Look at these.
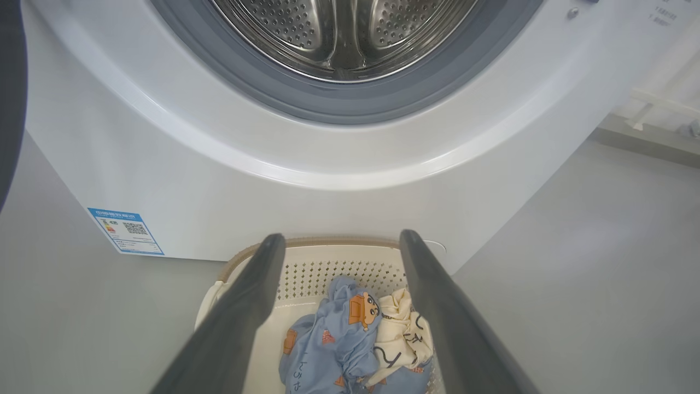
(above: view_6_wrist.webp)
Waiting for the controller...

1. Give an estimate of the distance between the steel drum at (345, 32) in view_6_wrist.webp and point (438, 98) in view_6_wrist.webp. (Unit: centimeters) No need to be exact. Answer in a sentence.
distance from the steel drum at (345, 32) in view_6_wrist.webp to point (438, 98) in view_6_wrist.webp is roughly 35 cm
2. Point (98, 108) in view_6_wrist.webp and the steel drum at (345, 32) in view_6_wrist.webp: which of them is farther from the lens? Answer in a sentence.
Between point (98, 108) in view_6_wrist.webp and the steel drum at (345, 32) in view_6_wrist.webp, the object deeper in the scene is the steel drum at (345, 32) in view_6_wrist.webp.
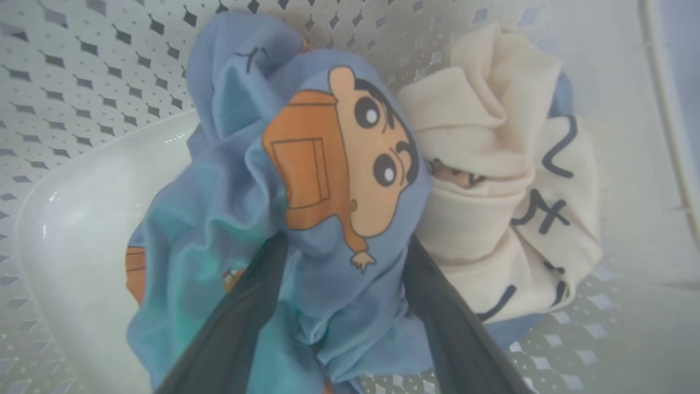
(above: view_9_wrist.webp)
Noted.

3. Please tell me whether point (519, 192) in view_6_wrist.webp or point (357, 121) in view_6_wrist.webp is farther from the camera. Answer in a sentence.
Seen from the camera, of point (519, 192) in view_6_wrist.webp and point (357, 121) in view_6_wrist.webp the further one is point (519, 192) in view_6_wrist.webp.
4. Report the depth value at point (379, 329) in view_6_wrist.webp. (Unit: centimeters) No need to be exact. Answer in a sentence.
The estimated depth of point (379, 329) in view_6_wrist.webp from the camera is 36 cm.
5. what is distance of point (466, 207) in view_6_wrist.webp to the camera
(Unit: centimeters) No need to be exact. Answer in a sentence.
The estimated depth of point (466, 207) in view_6_wrist.webp from the camera is 37 cm.
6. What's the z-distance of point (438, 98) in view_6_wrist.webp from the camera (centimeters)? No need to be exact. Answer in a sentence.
The range from the camera to point (438, 98) in view_6_wrist.webp is 27 cm.
